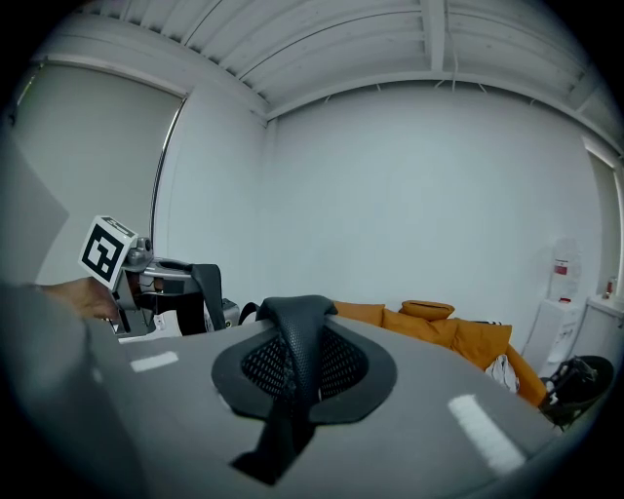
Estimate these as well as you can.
From this vantage point, how far off is point (218, 165) (m)?
=> It's roughly 1.22 m from the lens.
Not the pixel distance, the real one: how far is point (342, 296) from point (218, 165) (m)?
=> Somewhere around 1.74 m.
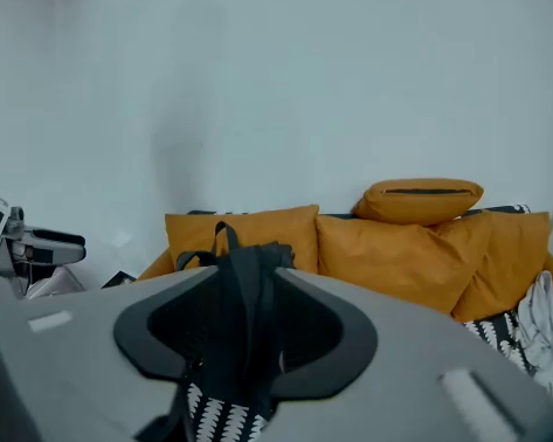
From this vantage point, how far off is point (334, 182) (m)?
=> It's roughly 0.55 m from the lens.
Not the pixel distance, the real one: how far is point (247, 121) from point (396, 261) (m)?
=> Somewhere around 0.58 m.
